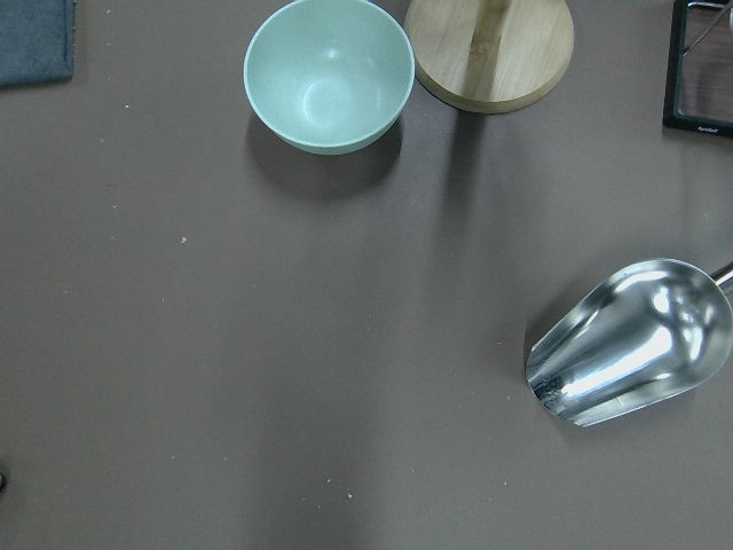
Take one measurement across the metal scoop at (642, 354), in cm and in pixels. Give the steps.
Actual size: about 9.7 cm
Opposite edges: (610, 276), (661, 401)
Size in the image = sqrt((661 - 610)^2 + (401 - 276)^2) = 135 px
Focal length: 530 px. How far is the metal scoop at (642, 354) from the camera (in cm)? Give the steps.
Distance from the camera = focal length * actual size / size in the image = 530 * 9.7 / 135 = 38.1 cm
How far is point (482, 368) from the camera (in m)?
0.420
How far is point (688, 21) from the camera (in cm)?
47.1
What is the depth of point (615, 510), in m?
0.395
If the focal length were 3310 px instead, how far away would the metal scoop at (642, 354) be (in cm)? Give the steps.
Distance from the camera = focal length * actual size / size in the image = 3310 * 9.7 / 135 = 237.8 cm
